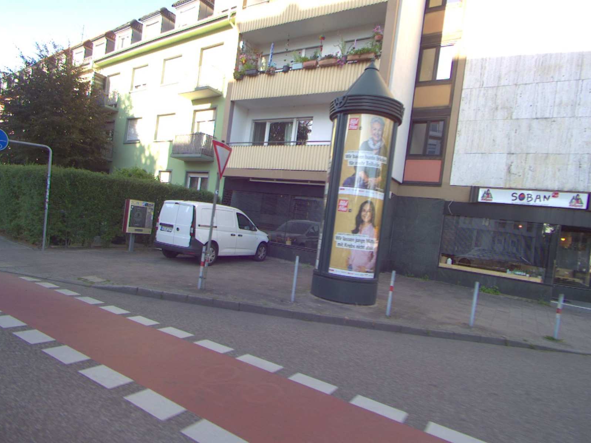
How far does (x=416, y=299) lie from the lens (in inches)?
391

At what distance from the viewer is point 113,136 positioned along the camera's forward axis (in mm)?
22369

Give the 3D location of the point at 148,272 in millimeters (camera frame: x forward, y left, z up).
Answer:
(8886, 3659, -1231)

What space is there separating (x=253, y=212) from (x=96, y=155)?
1165cm

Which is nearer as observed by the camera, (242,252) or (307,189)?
(242,252)

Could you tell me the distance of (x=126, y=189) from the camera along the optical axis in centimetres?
1228

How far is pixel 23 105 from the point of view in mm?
18968

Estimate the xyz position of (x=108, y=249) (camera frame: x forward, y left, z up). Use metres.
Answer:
(12.03, 6.32, -0.92)

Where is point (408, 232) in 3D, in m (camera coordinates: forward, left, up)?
(14.50, -4.43, -0.40)

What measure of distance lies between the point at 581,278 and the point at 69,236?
20125 mm

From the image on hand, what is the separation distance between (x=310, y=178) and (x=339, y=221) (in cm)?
548

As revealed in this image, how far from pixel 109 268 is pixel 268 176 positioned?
7.11m

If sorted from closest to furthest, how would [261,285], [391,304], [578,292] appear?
[391,304] → [261,285] → [578,292]

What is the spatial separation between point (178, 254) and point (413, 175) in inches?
367

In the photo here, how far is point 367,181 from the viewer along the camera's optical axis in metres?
8.01

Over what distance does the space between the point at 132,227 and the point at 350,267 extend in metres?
7.27

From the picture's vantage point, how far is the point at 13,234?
11.9m

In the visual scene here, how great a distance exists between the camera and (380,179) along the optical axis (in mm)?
8112

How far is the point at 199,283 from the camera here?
7542 millimetres

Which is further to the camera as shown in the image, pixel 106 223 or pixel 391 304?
pixel 106 223

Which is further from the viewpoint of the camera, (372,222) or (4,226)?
(4,226)

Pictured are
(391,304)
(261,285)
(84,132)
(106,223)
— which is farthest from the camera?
(84,132)

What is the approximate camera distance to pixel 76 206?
11.2m
